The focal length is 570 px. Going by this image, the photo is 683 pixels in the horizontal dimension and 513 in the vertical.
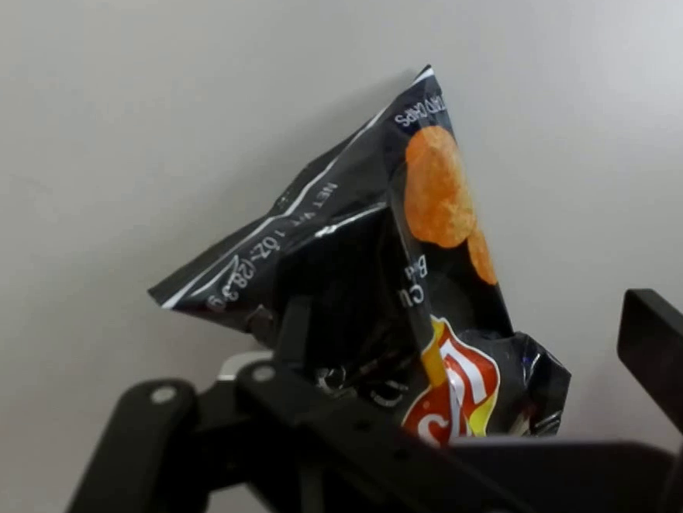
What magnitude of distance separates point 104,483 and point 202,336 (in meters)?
0.148

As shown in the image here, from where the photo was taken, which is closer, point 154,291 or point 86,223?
point 154,291

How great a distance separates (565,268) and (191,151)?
16.4 cm

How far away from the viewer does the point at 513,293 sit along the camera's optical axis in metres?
0.245

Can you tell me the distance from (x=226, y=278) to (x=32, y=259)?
95 mm

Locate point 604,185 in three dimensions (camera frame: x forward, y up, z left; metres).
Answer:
(0.238, 0.031, -0.113)

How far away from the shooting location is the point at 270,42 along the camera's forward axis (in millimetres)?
208

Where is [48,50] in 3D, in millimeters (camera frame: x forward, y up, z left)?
(200, 72, 102)

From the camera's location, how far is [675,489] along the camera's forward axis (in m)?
0.071

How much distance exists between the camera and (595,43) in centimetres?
22.3

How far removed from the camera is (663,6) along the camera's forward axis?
0.732 ft

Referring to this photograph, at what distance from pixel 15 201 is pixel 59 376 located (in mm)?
70

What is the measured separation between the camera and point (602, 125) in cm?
23.2

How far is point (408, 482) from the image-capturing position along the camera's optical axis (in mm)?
77

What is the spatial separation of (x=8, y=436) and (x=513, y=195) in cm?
22.6

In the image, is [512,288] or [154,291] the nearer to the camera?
[154,291]

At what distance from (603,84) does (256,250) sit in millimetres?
160

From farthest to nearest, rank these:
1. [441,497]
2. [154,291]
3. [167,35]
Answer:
[167,35], [154,291], [441,497]

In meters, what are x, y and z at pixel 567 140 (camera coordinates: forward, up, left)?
(0.231, 0.048, -0.094)

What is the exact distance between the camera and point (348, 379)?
20.1cm

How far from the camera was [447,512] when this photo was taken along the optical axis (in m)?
0.071

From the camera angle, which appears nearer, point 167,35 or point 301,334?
point 301,334

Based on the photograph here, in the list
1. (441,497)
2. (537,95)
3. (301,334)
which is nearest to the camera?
(441,497)
